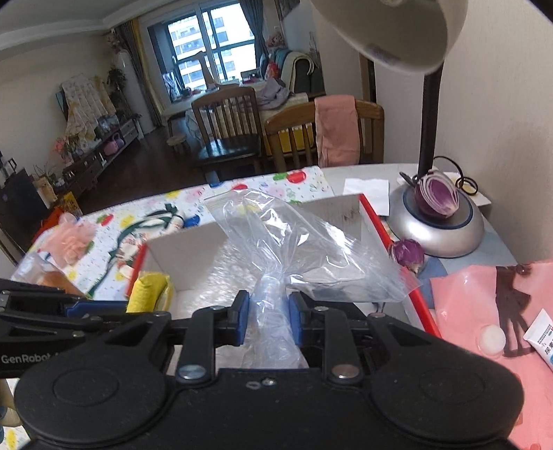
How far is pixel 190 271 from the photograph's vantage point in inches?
13.44

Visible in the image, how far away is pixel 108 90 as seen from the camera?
3302mm

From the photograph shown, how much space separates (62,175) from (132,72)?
2457 millimetres

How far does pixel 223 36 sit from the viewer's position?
370.8 centimetres

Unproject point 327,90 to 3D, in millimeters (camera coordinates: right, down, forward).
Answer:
(385, -1024, 1767)

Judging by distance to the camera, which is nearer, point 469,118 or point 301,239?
point 301,239

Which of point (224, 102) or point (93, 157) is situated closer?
point (224, 102)

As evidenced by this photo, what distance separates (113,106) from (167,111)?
1.421 meters

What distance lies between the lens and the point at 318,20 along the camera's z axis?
1.413 m

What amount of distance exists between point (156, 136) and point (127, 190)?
1.835 m

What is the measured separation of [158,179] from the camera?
256.8cm

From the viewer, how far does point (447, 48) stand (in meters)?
0.111

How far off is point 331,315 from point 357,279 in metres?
0.075

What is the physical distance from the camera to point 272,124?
884 millimetres

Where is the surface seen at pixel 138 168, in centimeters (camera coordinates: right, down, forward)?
(-179.1, -75.9, 300.9)

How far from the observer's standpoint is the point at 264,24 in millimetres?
3546

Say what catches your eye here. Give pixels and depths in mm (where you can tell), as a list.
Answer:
- desk lamp (436, 221): 333 mm
- clear plastic zip bag (296, 242)
- pink sheet (491, 312)
- purple onion (436, 193): 321 mm

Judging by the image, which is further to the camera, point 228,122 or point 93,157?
point 93,157
